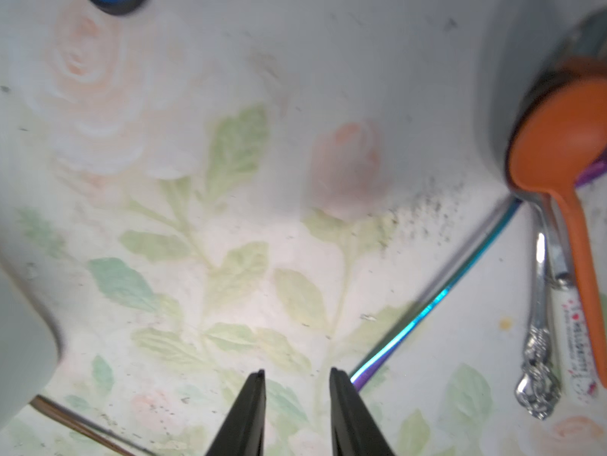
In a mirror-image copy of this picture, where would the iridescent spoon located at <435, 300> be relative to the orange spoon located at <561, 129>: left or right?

right

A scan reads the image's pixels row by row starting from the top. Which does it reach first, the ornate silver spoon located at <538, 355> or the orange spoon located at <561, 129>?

the orange spoon

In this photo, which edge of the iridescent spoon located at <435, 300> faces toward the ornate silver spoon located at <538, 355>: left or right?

right

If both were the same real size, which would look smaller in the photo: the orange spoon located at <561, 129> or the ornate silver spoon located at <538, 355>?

the ornate silver spoon

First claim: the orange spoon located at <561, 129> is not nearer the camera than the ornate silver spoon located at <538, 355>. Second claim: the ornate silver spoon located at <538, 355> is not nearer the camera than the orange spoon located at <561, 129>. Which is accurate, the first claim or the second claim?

the second claim

